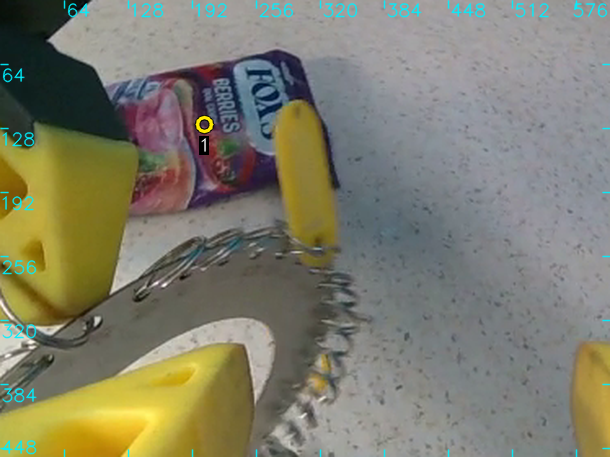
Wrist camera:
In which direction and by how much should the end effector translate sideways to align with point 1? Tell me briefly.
Just about 13.3 centimetres left.
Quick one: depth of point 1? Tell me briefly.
Roughly 42.2 centimetres.
